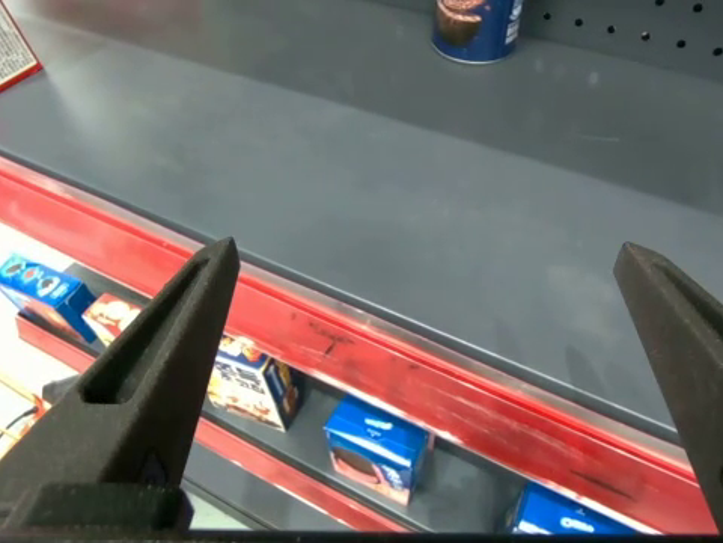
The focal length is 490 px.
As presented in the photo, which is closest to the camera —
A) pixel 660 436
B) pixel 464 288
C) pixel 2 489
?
pixel 2 489

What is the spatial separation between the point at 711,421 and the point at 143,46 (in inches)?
17.56

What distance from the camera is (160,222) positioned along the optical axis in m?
0.287

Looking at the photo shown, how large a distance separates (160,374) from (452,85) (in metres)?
0.335

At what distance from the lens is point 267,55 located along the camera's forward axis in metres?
0.391

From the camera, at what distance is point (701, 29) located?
33.5 centimetres

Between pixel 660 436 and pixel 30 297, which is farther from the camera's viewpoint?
pixel 30 297

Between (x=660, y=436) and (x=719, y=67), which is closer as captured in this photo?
(x=660, y=436)

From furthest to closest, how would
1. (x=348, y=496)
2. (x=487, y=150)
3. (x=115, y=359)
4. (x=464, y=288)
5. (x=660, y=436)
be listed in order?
(x=348, y=496), (x=487, y=150), (x=464, y=288), (x=660, y=436), (x=115, y=359)

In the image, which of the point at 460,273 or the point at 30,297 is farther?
the point at 30,297

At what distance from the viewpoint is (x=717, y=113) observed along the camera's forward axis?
336mm

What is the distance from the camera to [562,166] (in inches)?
12.10

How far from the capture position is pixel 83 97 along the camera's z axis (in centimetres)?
36.1

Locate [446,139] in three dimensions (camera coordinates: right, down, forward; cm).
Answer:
(5.6, -8.7, 32.5)

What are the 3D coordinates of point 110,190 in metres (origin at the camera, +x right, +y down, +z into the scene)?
(-0.146, -0.047, 0.300)

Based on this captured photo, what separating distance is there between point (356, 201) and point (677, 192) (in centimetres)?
19.7

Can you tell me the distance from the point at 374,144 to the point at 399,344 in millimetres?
146

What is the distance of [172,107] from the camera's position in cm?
35.0

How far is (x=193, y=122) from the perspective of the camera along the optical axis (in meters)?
0.339

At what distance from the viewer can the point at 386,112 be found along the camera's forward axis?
13.53 inches

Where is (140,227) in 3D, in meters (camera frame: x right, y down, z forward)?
(-0.122, -0.025, 0.284)

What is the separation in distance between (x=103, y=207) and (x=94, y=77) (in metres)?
0.141

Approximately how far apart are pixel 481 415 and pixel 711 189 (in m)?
0.208
